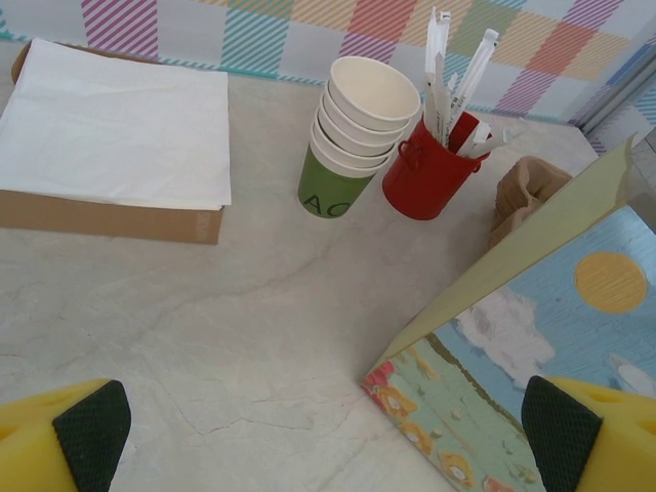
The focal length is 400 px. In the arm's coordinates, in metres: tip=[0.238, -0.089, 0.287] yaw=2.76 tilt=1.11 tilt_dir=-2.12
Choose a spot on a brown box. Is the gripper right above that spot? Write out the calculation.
Brown box: at (154, 222)
Going straight down, the gripper lands: below the image
Gap right in the image: about -0.089 m
Gap up in the image: about 0.217 m
Image right, in the arm's axes = (cos(yaw), sin(yaw)) = (cos(2.76), sin(2.76)) = (-0.928, 0.372)
Image up, in the arm's axes = (-sin(yaw), cos(yaw)) = (-0.372, -0.928)
Move = gap right * image right + gap up * image up = -0.089 * (-0.928, 0.372) + 0.217 * (-0.372, -0.928) = (0.002, -0.234) m
Goal = tip + move = (0.238, -0.089) + (0.002, -0.234) = (0.240, -0.323) m
Distance to move = sqrt(0.002^2 + (-0.234)^2) = 0.234 m
Lined up (within 0.02 m)? 0.234 >= 0.02, so no
